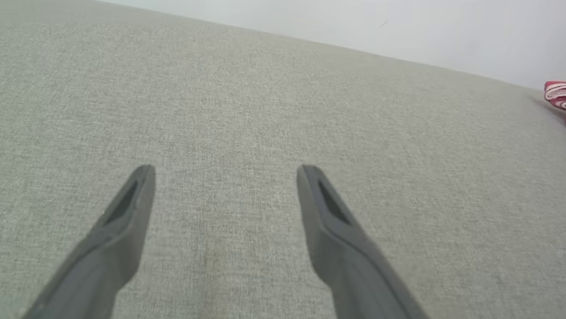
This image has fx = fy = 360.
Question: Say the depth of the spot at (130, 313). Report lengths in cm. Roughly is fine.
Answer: 15 centimeters

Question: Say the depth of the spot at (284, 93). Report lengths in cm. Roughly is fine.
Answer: 29 centimeters

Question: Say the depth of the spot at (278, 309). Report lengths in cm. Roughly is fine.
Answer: 17 centimeters

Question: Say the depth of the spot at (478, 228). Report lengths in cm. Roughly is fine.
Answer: 25 centimeters

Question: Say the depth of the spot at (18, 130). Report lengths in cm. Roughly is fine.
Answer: 19 centimeters

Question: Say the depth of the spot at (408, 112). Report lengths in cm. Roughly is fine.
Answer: 33 centimeters

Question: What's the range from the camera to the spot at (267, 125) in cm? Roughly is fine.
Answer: 25 centimeters

